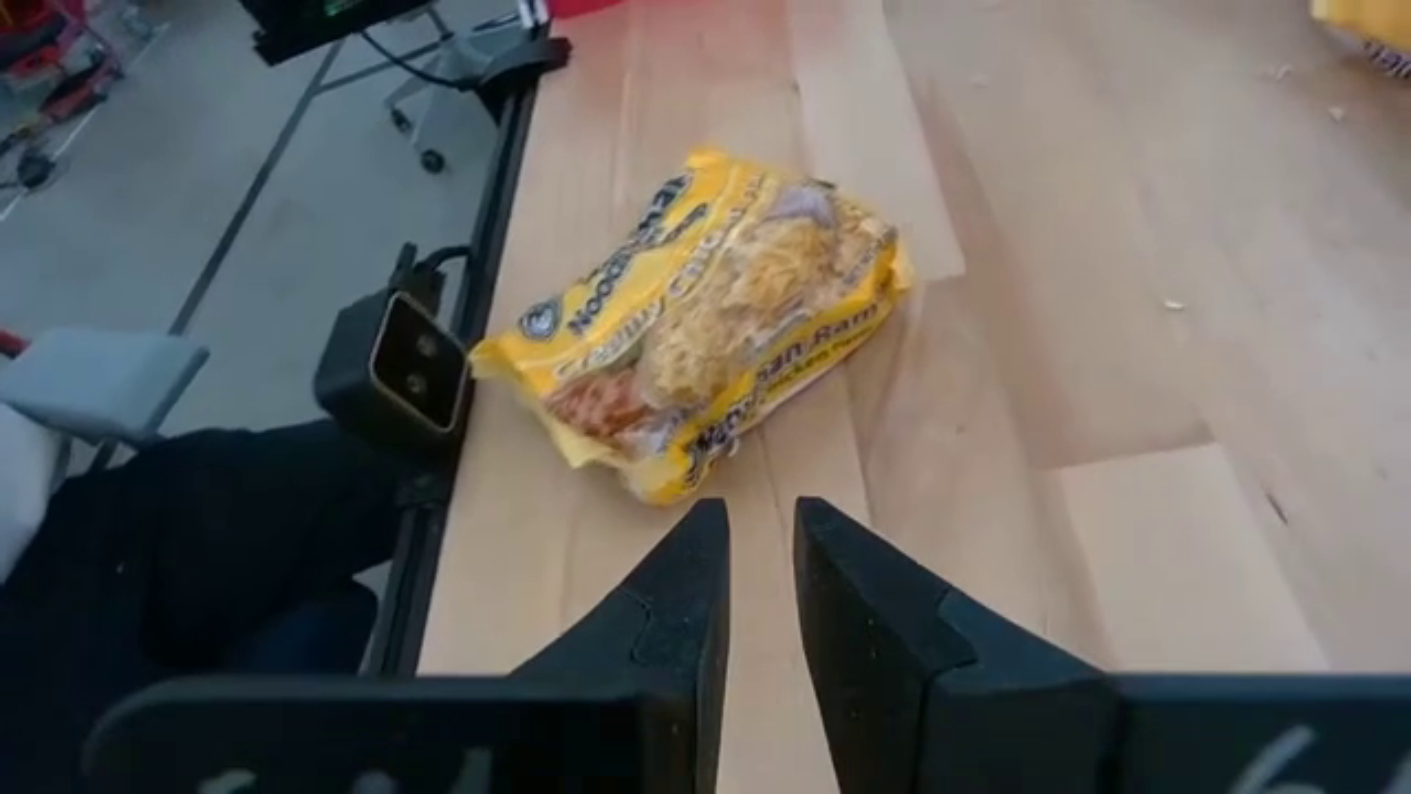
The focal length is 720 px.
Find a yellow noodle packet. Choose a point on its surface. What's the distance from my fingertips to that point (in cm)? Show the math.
Where the fingertips would meet: pixel (770, 526), depth ≈ 10.9 cm
Yellow noodle packet: pixel (752, 283), depth ≈ 21.9 cm
Ahead = object depth - fingertip depth = 21.9 - 10.9 = 11.0 cm
Right of the fingertips ≈ 0.5 cm
Down from the fingertips ≈ -5.5 cm
Distance = √(ahead² + right² + down²) = √(11.0² + 0.5² + (-5.5)²) = 12.3 cm
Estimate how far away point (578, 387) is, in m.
0.229
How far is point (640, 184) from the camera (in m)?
0.336
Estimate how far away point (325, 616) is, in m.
0.641
